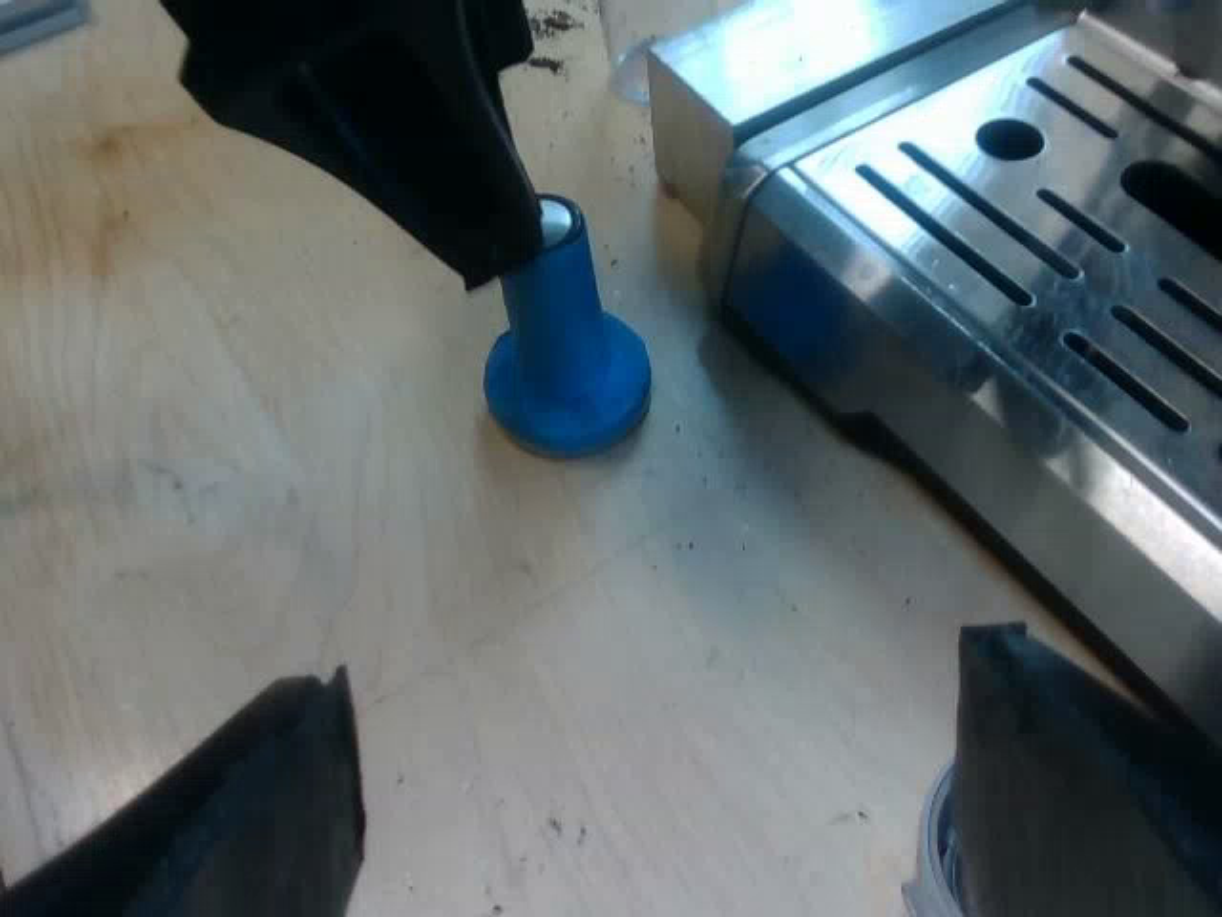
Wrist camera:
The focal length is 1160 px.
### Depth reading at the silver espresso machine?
30.0 cm

